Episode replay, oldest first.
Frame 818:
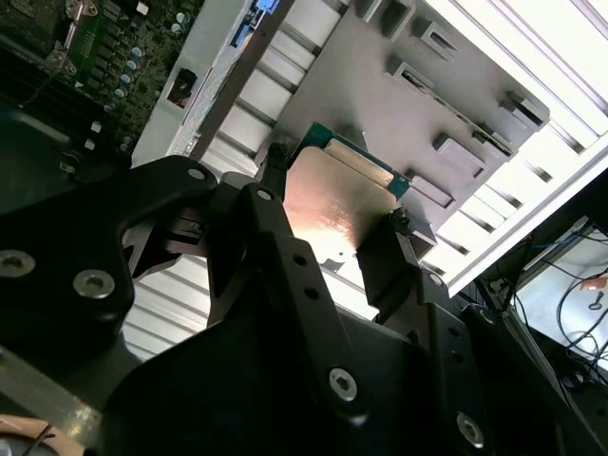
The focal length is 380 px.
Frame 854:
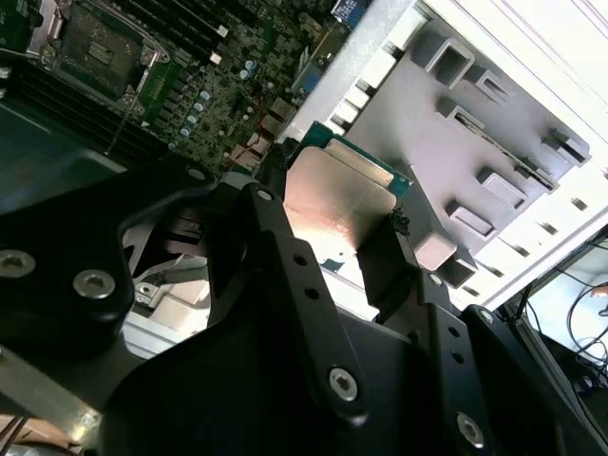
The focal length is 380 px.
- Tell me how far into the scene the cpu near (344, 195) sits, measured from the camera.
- Roughly 5.6 inches from the viewpoint.
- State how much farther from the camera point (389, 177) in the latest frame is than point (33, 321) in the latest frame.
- The gap is 3.3 inches.
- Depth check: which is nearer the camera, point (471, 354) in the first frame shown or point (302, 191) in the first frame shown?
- Point (471, 354) in the first frame shown, it seems.
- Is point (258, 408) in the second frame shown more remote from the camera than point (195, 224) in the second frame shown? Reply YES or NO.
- NO.
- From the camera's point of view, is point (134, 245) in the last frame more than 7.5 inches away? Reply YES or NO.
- NO.
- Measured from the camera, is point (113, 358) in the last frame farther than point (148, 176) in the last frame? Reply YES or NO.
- NO.
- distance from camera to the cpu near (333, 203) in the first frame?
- I'd say 5.6 inches.
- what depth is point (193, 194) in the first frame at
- Around 3.9 inches.
